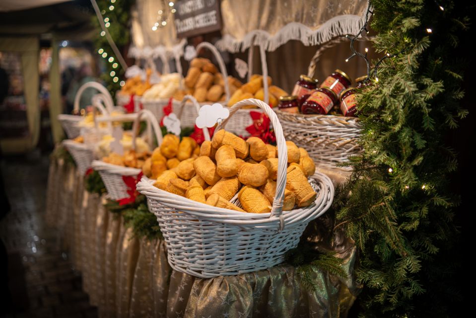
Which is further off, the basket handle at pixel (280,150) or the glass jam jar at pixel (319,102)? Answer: Farther: the glass jam jar
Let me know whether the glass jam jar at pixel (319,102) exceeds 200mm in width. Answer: no
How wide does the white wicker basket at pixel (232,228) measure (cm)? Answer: Around 41.8cm, I'd say.
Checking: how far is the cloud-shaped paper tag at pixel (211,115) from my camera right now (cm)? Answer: Maybe 149.4cm.
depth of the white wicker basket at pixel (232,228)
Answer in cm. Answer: The depth is 130.4cm.
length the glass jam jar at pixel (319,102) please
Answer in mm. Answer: around 112mm
